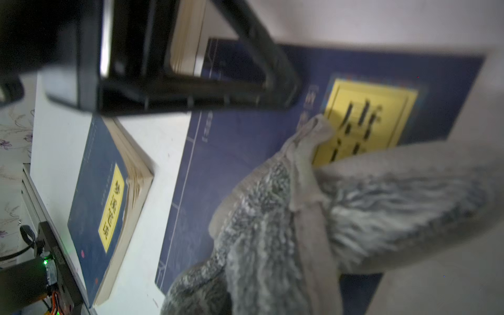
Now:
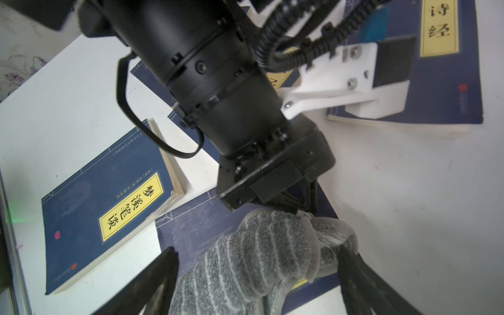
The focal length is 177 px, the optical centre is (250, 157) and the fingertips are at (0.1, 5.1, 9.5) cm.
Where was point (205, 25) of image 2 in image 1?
out of view
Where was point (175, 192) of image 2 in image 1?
[133, 179]
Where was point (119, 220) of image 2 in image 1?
[108, 227]
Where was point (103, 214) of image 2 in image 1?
[99, 226]
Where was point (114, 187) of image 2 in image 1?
[97, 194]
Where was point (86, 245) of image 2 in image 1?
[98, 258]
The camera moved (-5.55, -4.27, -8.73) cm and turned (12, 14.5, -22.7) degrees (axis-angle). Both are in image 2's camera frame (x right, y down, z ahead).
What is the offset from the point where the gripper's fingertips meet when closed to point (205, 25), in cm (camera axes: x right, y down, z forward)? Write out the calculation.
In image 1: out of view, so can't triangulate
Depth by eye ≈ 9.6 cm
Right of the camera ≈ -2.5 cm
Down from the camera ≈ -6.6 cm
From the fingertips = (right, down, depth) − fingertips = (-2.5, -6.6, 9.6) − (0.1, 5.1, 9.5) = (-2.6, -11.7, 0.1) cm
Would closing now pinch that exact spot? no
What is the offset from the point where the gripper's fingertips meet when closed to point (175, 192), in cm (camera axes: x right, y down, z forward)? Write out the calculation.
In image 1: (133, 179)
Lens distortion: small
With the camera's turn undone = (133, 179) rotated by (-12, -14.5, 22.7) degrees = (43, 156)
Shift in x = 43 − 175 = -132 px
Pixels from centre = 43 − 250 = -207 px
Depth = (focal length × move right − pixels from centre × move ahead) ÷ shift = (177 × (-5.55) − (-207) × (-8.73)) ÷ (-132) = (-982.35 − 1807.11) ÷ (-132) = -2789.46 ÷ (-132) = 21.1 cm
Right of the camera ≈ -9.0 cm
Down from the camera ≈ 3.9 cm
From the fingertips = (right, down, depth) − fingertips = (-9.0, 3.9, 21.1) − (0.1, 5.1, 9.5) = (-9.1, -1.2, 11.6) cm
Would closing now pinch that exact spot? no
